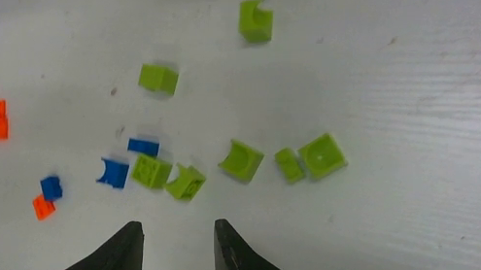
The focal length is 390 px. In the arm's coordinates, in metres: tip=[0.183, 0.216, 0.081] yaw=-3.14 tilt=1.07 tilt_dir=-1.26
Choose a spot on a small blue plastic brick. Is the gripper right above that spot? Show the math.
Small blue plastic brick: pixel (115, 176)
Going straight down, the gripper lands at: (239, 226)
Error right in the image ≈ -0.078 m
Error up in the image ≈ 0.031 m
Image right, in the arm's axes = (cos(yaw), sin(yaw)) = (cos(-3.14), sin(-3.14)) = (-1.000, -0.002)
Image up, in the arm's axes = (-sin(yaw), cos(yaw)) = (0.002, -1.000)
Move = error right * image right + error up * image up = -0.078 * (-1.000, -0.002) + 0.031 * (0.002, -1.000) = (0.078, -0.031) m
Target = tip + move = (0.183, 0.216) + (0.078, -0.031) = (0.261, 0.185) m
Length of the move = sqrt(0.078^2 + (-0.031)^2) = 0.084 m
Lined up (within 0.02 m)? 0.084 >= 0.02, so no
